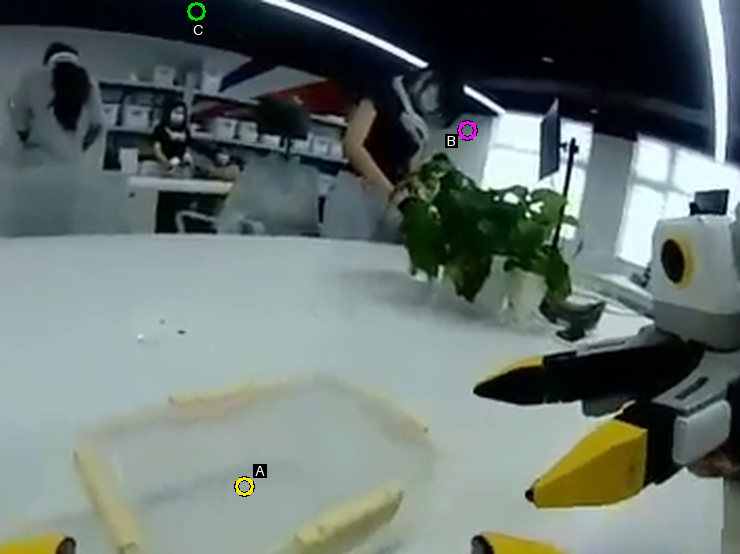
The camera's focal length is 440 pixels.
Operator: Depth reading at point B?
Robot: 6.37 m
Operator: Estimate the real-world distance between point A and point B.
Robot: 6.75 m
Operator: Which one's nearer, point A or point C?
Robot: point A
